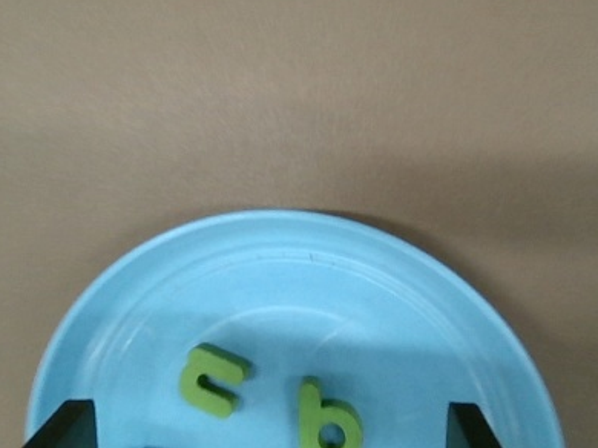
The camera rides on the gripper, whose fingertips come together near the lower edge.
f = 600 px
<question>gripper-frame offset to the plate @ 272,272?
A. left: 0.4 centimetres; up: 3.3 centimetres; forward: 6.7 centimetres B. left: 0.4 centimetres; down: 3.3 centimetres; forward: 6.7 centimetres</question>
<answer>A. left: 0.4 centimetres; up: 3.3 centimetres; forward: 6.7 centimetres</answer>
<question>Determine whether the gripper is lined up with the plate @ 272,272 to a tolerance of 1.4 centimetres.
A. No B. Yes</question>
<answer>A. No</answer>
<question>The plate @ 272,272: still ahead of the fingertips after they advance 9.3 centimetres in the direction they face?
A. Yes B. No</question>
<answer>B. No</answer>
